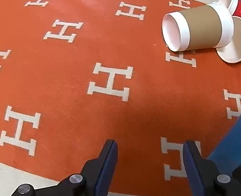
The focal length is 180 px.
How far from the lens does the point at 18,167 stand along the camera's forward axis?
155 millimetres

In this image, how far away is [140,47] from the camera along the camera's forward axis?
0.807 ft

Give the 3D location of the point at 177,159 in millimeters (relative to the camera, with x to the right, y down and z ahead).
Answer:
(58, 65, 175)

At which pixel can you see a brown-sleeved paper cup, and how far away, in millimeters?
(197, 32), 209 millimeters

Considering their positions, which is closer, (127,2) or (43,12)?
(43,12)

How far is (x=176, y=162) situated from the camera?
173 mm

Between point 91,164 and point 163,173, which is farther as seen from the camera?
point 163,173

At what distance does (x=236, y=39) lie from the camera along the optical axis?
0.723 ft

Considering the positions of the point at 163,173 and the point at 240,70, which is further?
the point at 240,70

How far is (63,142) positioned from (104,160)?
89 mm

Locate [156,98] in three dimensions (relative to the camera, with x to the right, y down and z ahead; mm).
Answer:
(41, 0, 209)

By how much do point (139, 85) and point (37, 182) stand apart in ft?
0.52

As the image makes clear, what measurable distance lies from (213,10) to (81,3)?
21.7 cm

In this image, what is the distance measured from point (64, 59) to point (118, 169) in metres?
0.15

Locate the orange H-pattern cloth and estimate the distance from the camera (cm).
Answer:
(52, 75), 21.0 cm

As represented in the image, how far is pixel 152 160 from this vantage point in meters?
0.17

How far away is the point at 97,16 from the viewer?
10.66 inches

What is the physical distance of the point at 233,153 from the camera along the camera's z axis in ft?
0.39

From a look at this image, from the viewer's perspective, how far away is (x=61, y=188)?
0.07m
